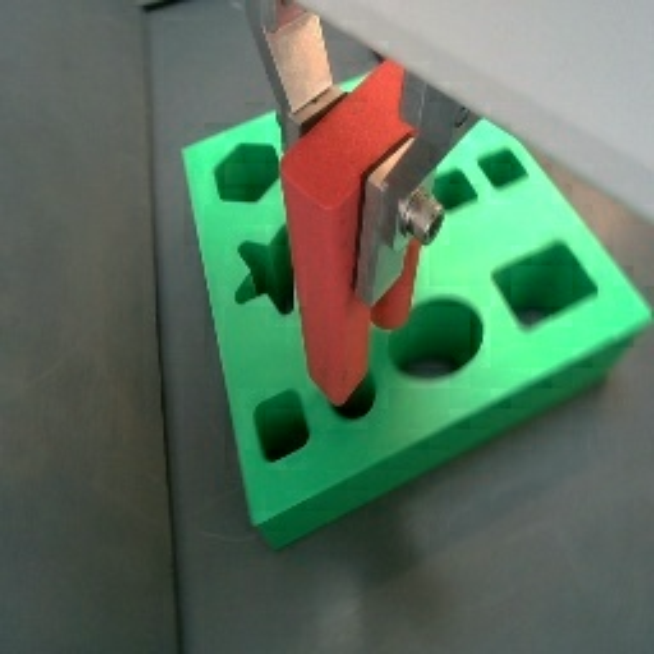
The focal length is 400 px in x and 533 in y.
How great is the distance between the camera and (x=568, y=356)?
213 millimetres

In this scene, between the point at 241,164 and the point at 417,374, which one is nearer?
the point at 417,374

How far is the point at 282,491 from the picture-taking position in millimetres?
198

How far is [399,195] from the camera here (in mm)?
108

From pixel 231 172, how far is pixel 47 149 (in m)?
0.14

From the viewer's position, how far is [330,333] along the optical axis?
156 mm

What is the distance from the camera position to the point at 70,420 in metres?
0.22

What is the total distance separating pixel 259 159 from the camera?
1.050ft

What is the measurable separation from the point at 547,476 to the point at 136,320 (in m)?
0.28

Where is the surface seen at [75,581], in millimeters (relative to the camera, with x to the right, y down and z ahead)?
(-118, 91, 192)

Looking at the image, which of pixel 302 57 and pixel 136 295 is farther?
pixel 136 295

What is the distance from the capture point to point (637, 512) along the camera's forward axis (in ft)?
0.73

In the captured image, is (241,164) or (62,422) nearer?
(62,422)

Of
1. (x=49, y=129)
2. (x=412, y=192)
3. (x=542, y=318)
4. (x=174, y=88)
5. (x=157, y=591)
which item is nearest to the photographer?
(x=412, y=192)

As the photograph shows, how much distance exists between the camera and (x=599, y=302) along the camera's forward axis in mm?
225

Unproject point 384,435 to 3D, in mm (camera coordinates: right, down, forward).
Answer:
(33, 41, 204)

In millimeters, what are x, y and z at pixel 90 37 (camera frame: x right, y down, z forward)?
(-232, -223, 402)

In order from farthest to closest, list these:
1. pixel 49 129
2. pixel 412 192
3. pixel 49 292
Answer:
pixel 49 129 → pixel 49 292 → pixel 412 192

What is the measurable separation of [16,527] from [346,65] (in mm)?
410

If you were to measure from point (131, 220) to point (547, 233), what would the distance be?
308mm

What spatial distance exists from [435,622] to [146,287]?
0.26 metres

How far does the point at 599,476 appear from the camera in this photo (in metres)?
0.23

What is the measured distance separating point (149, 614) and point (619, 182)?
238mm
